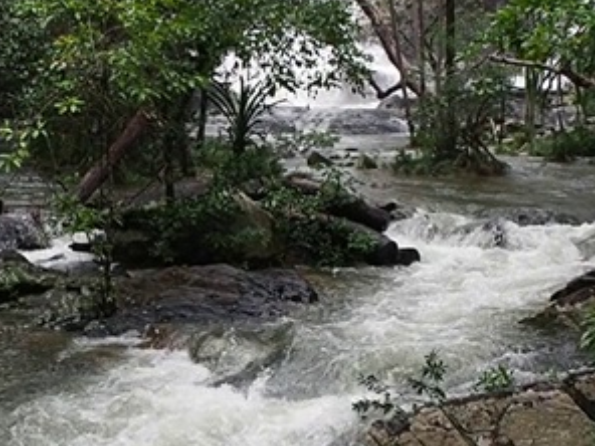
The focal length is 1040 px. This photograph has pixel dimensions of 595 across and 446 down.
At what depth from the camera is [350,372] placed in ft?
26.8

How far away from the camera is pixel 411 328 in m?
9.40

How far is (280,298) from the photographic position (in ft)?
34.7

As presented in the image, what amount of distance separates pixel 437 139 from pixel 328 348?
11035 millimetres

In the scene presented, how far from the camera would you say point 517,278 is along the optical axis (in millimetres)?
11602

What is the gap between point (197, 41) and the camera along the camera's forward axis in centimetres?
1101

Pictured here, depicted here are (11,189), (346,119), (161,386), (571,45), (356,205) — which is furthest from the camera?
(346,119)

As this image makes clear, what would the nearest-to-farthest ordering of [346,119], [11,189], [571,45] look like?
[571,45], [11,189], [346,119]

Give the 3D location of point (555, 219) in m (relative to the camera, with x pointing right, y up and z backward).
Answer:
(3.44, 0.04, -14.34)

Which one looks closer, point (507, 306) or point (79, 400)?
point (79, 400)

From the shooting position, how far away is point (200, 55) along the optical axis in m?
11.3

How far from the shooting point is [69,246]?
43.0ft

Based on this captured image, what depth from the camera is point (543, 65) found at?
7913 mm

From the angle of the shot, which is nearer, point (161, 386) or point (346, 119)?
point (161, 386)

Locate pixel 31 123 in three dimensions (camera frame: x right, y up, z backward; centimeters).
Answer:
(-245, 92, -939)

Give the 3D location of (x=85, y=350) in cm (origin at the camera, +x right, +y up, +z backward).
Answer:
(-187, -113, -901)

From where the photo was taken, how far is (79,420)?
7.19 m

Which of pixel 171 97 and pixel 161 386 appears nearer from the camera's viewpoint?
pixel 161 386

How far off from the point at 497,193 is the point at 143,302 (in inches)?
319

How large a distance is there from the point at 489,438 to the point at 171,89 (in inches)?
204

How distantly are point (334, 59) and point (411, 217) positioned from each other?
289 centimetres

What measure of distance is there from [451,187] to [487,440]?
11.4 metres

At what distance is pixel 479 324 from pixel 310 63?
407cm
